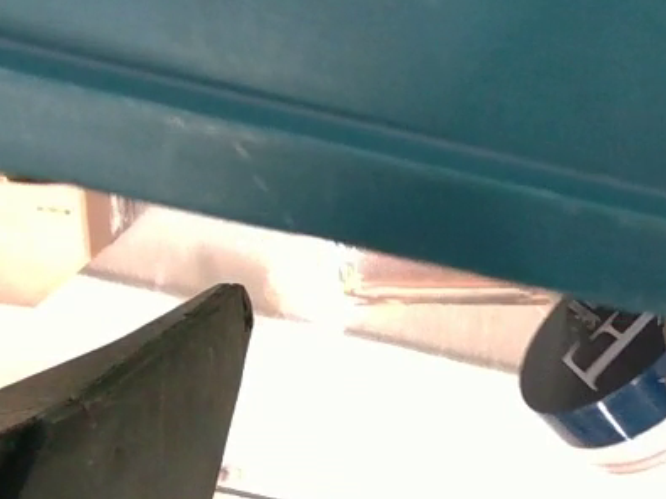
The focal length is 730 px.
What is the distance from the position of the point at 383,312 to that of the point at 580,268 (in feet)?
0.624

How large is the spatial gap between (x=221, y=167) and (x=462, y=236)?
2.0cm

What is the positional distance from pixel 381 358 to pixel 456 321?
30 mm

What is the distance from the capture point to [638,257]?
0.186 feet

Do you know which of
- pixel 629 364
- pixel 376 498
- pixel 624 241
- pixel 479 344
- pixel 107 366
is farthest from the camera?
pixel 376 498

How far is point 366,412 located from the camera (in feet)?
0.869

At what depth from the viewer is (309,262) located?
24.5 cm

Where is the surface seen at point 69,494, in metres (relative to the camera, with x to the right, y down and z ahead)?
(-0.029, 0.028, 0.090)

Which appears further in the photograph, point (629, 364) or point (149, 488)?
point (629, 364)

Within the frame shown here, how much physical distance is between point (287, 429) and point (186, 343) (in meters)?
0.160

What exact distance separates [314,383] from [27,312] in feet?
0.332

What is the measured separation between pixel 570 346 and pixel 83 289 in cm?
16.5

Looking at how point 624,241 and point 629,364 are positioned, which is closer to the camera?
point 624,241

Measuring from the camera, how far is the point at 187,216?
24.7 centimetres

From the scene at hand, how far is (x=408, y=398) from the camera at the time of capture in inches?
10.21

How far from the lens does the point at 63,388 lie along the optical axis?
0.322 ft

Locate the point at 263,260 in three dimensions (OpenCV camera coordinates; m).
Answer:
(-0.021, 0.003, 0.248)

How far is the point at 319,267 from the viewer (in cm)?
24.5

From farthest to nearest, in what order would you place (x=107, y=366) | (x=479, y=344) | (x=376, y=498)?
(x=376, y=498) → (x=479, y=344) → (x=107, y=366)

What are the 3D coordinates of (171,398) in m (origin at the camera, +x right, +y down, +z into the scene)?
(-0.024, 0.022, 0.117)

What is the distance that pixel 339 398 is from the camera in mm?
265

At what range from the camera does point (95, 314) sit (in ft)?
0.880
